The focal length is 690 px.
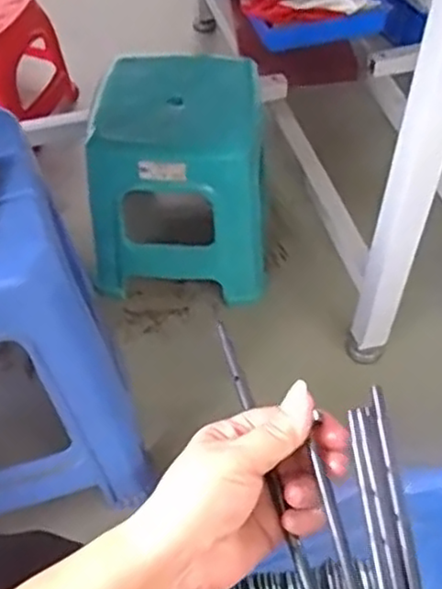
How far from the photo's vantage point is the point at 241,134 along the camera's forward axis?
967 mm

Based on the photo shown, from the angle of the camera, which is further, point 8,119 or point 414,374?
point 414,374

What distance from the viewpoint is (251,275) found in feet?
3.542

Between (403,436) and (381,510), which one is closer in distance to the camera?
(381,510)

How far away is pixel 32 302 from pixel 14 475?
262 millimetres

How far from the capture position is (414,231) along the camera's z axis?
858mm

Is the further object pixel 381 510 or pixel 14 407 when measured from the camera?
pixel 14 407

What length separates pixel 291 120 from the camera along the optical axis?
1229 mm

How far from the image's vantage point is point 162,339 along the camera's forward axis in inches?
42.28

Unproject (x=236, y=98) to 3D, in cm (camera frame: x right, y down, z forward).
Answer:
(2.0, -27.1, 101.0)

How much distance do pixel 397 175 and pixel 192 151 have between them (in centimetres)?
27.8

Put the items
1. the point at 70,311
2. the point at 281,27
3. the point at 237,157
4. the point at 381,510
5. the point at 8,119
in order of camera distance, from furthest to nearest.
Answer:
the point at 281,27 → the point at 237,157 → the point at 8,119 → the point at 70,311 → the point at 381,510

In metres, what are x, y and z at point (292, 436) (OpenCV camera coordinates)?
(0.038, 0.076, 0.368)

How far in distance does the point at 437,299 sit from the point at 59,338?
2.125ft

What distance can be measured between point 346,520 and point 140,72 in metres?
0.842

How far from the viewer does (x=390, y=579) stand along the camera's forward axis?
0.339m

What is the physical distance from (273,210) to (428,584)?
678mm

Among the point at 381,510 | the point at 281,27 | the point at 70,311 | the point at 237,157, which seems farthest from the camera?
the point at 281,27

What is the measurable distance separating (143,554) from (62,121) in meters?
0.980

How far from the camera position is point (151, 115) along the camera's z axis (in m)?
0.998

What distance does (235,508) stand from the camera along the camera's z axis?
0.347 metres

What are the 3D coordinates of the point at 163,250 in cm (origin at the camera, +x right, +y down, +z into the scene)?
(-8.9, -6.5, 108.1)

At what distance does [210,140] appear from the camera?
96.1 cm
